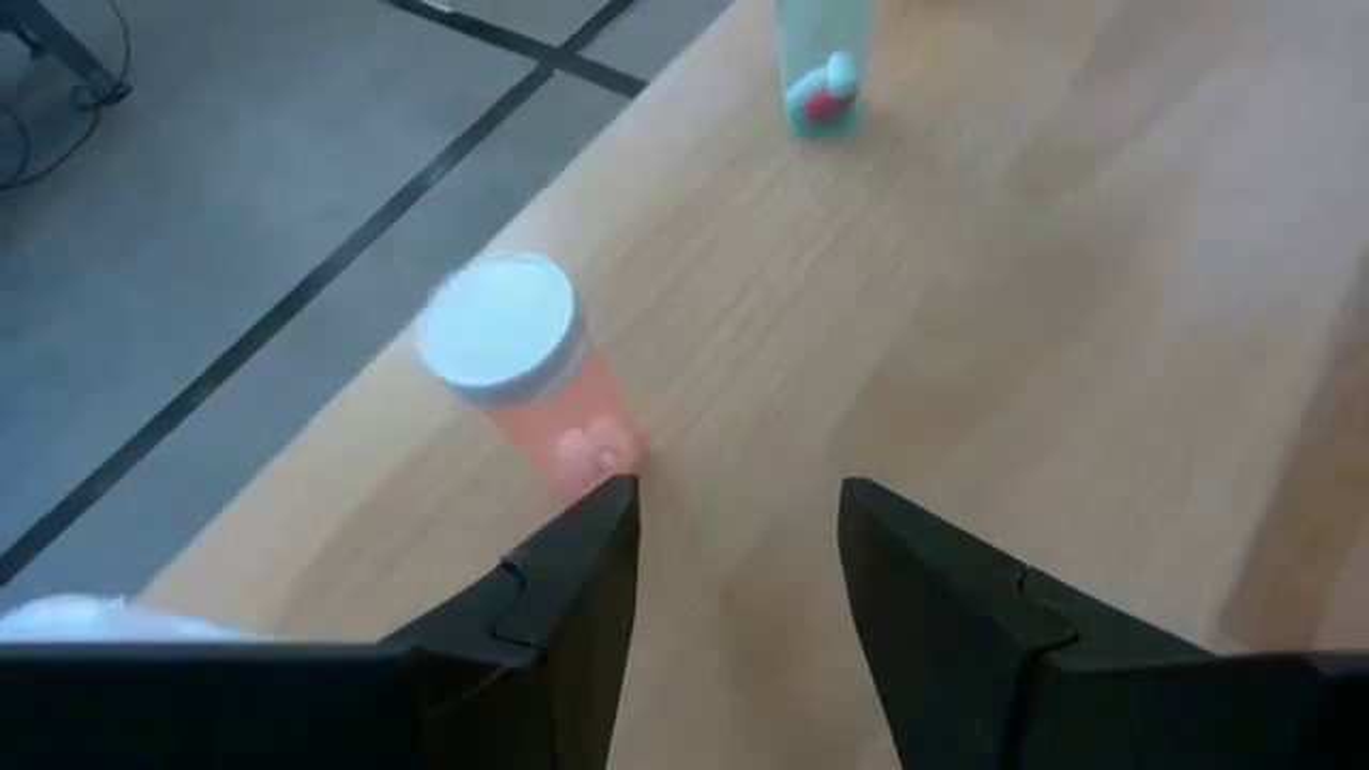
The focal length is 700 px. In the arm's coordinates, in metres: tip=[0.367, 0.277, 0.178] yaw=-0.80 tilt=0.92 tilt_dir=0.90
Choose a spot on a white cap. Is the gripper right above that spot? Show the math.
White cap: at (525, 373)
Going straight down, the gripper lands at: (772, 583)
Error right in the picture ≈ -0.031 m
Error up in the picture ≈ 0.015 m
Picture right, in the arm's axes = (cos(yaw), sin(yaw)) = (cos(-0.80), sin(-0.80)) = (0.697, -0.717)
Picture up, in the arm's axes = (-sin(yaw), cos(yaw)) = (0.717, 0.697)
Move = error right · picture right + error up · picture up = -0.031 · (0.697, -0.717) + 0.015 · (0.717, 0.697) = (-0.011, 0.033) m
New position = tip + move = (0.367, 0.277) + (-0.011, 0.033) = (0.356, 0.310) m
Distance to move = √((-0.011)² + 0.033²) = 0.035 m
Lined up (within 0.02 m)? 0.035 ≥ 0.02, so no
